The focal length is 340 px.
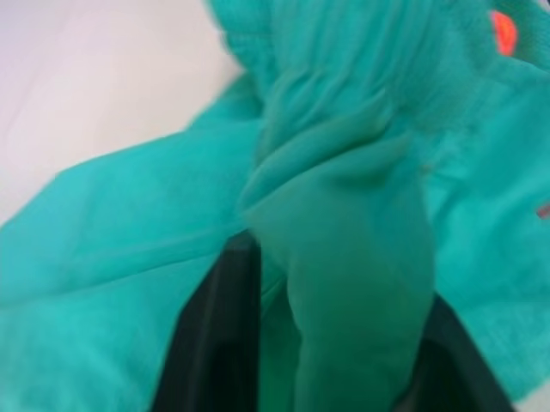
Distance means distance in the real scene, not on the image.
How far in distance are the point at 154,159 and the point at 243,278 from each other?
9.6cm

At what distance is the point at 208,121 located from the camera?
0.475ft

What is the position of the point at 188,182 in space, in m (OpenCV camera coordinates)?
(-0.035, -0.010, 0.136)

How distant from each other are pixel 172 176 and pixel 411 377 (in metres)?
0.113

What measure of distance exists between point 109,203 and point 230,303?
0.338ft

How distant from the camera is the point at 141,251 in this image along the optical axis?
0.432 feet

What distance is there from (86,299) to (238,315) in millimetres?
91

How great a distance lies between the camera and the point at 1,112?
0.253 metres

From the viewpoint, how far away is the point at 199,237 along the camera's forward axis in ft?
0.415

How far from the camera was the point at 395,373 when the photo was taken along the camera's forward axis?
0.059m

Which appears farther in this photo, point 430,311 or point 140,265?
point 140,265

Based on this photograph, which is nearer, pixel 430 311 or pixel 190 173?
pixel 430 311

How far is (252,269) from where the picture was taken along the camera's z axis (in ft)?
0.232

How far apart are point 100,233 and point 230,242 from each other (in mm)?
90

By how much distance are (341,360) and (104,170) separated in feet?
0.443

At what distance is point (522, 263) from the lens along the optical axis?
106mm

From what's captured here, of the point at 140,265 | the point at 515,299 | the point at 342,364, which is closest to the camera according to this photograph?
the point at 342,364

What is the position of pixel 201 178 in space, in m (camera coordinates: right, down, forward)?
(-0.029, -0.011, 0.134)

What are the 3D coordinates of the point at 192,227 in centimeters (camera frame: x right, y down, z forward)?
(-3.1, 0.8, 12.9)

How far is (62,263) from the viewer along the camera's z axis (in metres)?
0.138

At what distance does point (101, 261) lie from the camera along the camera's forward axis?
0.134 metres

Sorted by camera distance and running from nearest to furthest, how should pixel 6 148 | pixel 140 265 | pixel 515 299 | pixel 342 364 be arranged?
1. pixel 342 364
2. pixel 515 299
3. pixel 140 265
4. pixel 6 148

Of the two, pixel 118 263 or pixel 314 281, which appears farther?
pixel 118 263
